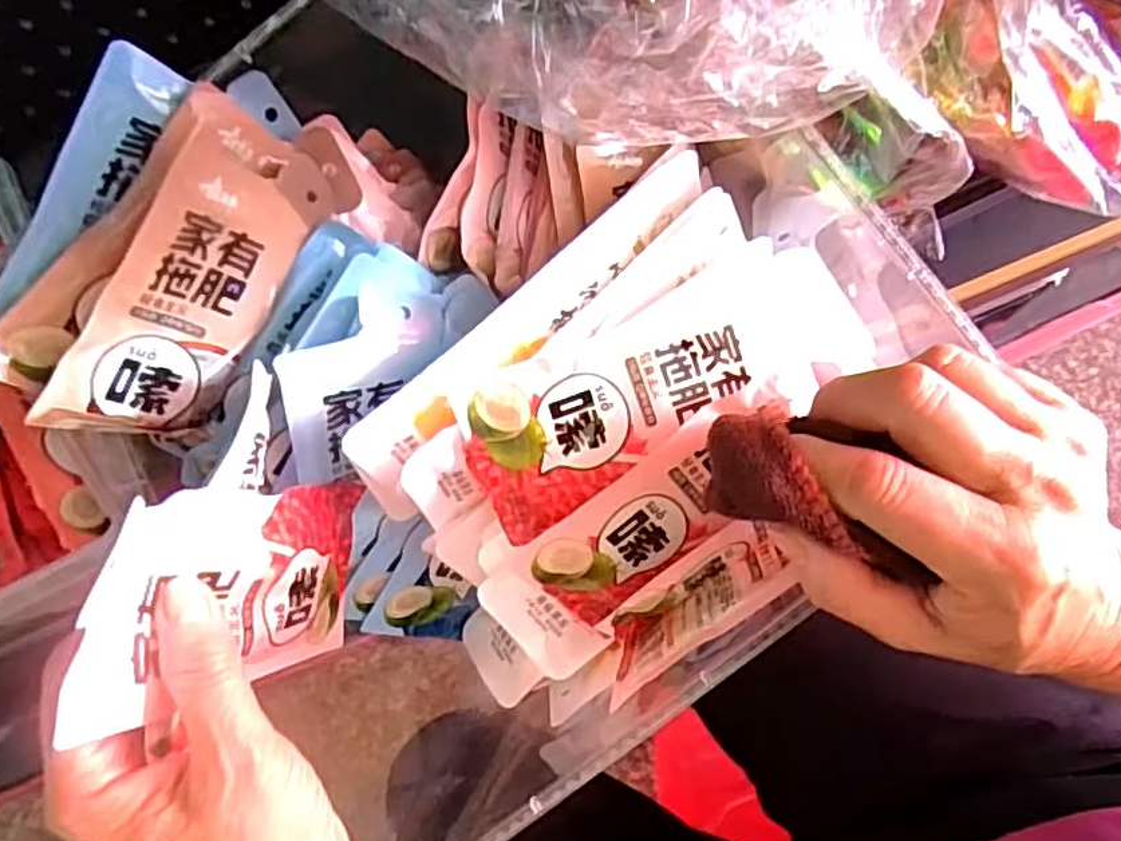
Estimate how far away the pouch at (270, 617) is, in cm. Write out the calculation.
Edges: (75, 625), (344, 623)
True size: about 9.6 cm
Size in pixels = sqrt((344 - 75)^2 + (625 - 623)^2) = 269 px
Focal length: about 780 px
Depth = focal length * true size / size in pixels = 780 * 9.6 / 269 = 27.8 cm
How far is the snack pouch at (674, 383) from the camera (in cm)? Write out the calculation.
Edges: (474, 480), (841, 292)
True size: about 16.8 cm
Size in pixels = sqrt((841 - 474)^2 + (480 - 292)^2) = 412 px
Depth = focal length * true size / size in pixels = 780 * 16.8 / 412 = 31.8 cm
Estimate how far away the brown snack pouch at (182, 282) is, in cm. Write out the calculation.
Edges: (275, 153), (101, 430)
True size: about 13.0 cm
Size in pixels = sqrt((275 - 101)^2 + (430 - 153)^2) = 327 px
Depth = focal length * true size / size in pixels = 780 * 13.0 / 327 = 31.0 cm
